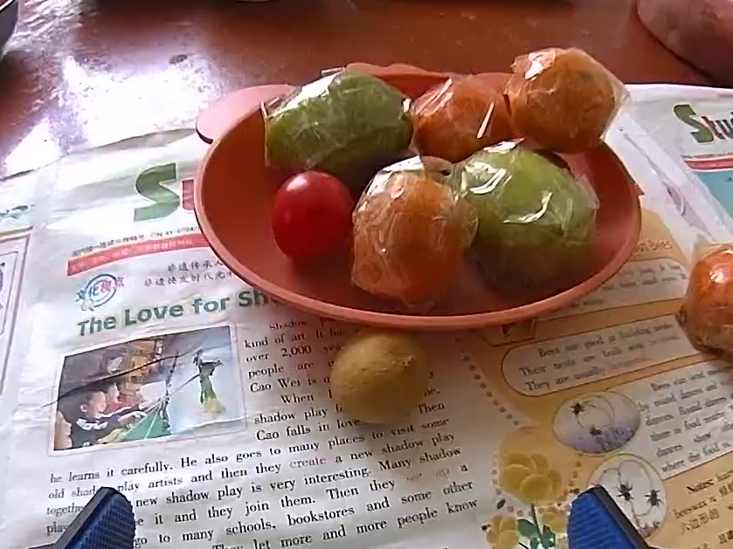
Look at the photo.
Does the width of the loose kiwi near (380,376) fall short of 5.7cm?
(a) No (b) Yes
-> (b) Yes
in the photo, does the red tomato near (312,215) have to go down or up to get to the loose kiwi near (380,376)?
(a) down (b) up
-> (a) down
